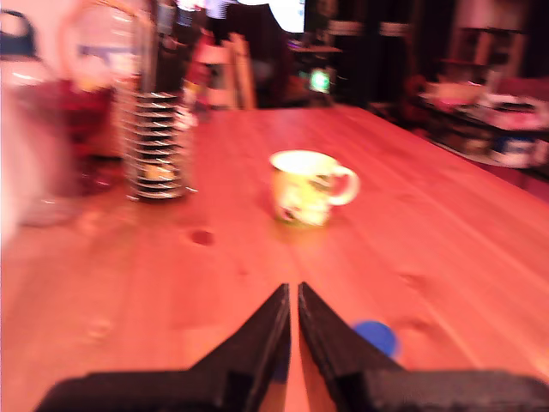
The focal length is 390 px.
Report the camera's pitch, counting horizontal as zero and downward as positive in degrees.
26
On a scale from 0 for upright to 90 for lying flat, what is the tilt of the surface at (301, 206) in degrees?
12
